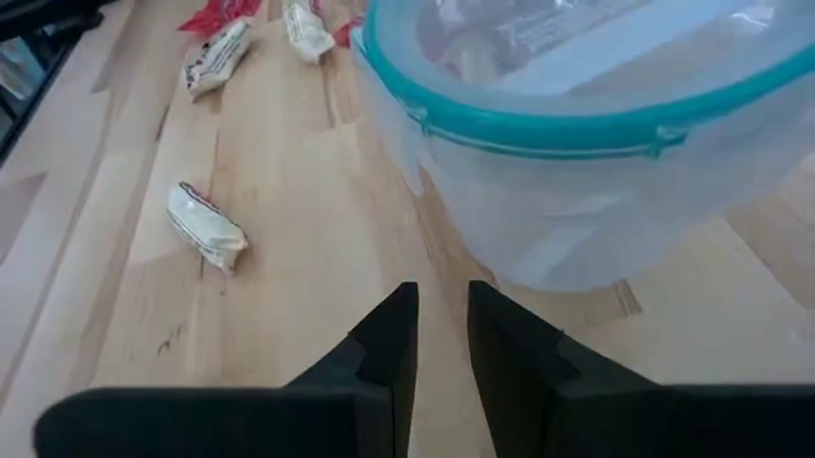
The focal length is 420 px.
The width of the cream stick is 0.7 in.
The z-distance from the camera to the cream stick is 7.7 in.
